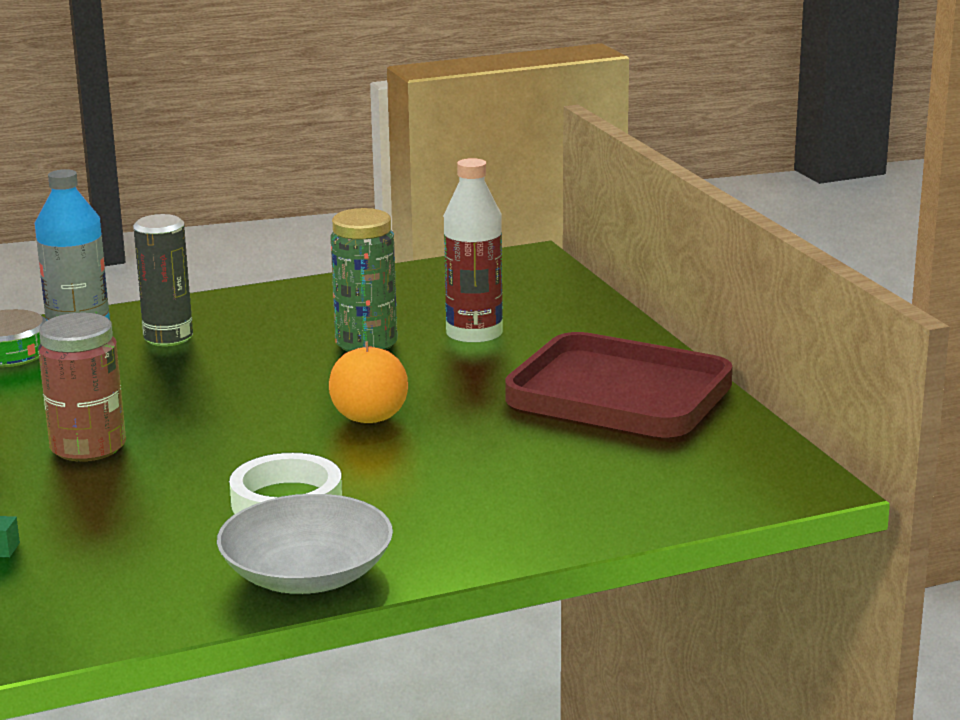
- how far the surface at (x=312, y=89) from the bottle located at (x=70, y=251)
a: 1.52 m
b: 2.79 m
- b: 2.79 m
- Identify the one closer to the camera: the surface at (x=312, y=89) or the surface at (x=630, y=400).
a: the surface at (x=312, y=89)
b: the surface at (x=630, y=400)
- b: the surface at (x=630, y=400)
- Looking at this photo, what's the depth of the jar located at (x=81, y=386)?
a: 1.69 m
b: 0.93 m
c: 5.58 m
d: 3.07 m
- a: 1.69 m
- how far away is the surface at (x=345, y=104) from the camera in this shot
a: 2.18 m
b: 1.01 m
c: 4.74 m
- c: 4.74 m
